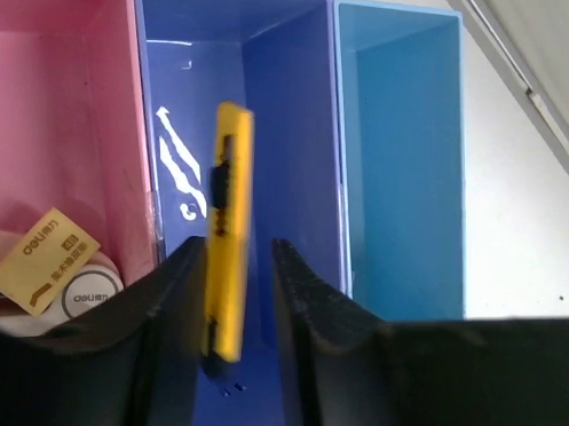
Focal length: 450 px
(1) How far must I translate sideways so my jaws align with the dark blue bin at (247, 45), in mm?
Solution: 3 millimetres right.
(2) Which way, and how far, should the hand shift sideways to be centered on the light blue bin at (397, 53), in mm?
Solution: 79 millimetres right.
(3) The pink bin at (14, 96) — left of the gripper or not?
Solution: Yes.
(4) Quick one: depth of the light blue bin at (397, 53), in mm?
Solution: 228 millimetres.
